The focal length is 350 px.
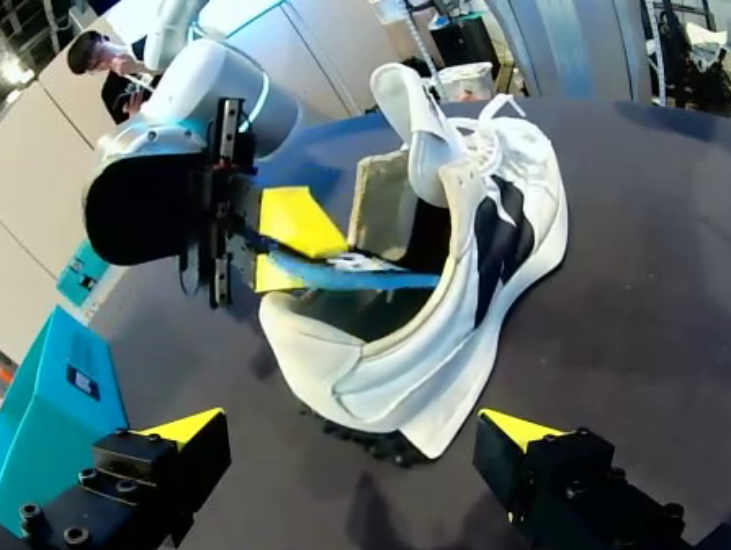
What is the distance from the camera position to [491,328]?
194 mm

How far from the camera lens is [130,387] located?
394 mm

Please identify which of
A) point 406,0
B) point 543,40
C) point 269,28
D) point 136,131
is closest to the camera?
point 136,131

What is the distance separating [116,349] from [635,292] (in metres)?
0.716

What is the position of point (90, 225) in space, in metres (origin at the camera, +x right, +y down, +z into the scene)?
(-0.154, -0.029, 0.148)

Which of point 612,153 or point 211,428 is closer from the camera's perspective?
point 211,428

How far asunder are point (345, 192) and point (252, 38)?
6.973 feet

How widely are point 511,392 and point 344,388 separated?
104 millimetres

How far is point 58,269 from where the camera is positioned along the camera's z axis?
149.8 centimetres

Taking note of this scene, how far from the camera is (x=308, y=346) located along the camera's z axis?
14.6cm

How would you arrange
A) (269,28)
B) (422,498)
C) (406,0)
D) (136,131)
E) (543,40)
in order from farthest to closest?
1. (406,0)
2. (269,28)
3. (543,40)
4. (136,131)
5. (422,498)

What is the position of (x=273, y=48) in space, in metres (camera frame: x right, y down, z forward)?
(-0.605, -1.545, 1.928)

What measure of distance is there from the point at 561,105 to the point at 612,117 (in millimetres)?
75

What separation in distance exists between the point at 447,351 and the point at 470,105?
411 millimetres

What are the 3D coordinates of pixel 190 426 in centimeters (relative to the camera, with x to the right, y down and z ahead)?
(-4.9, 4.3, 8.2)

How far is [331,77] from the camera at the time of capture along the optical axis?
2264mm

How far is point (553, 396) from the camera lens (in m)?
0.169

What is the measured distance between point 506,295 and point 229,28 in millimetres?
1989

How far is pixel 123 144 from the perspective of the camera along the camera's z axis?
0.229 metres

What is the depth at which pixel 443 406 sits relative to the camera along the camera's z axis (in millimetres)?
175

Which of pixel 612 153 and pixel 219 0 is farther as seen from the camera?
pixel 219 0

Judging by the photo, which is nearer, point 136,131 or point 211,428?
point 211,428

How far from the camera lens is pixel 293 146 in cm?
68.2
